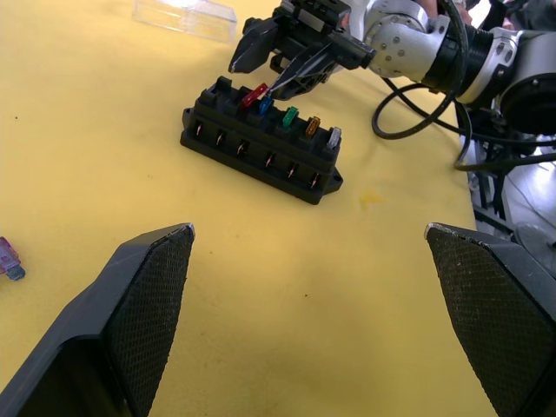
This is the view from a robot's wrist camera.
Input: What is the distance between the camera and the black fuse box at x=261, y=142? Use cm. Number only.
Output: 21.0
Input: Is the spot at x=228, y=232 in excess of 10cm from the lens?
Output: Yes.
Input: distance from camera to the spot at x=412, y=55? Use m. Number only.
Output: 0.291
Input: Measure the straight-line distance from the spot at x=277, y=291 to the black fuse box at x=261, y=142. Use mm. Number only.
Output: 92
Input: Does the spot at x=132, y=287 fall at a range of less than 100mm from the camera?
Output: Yes.
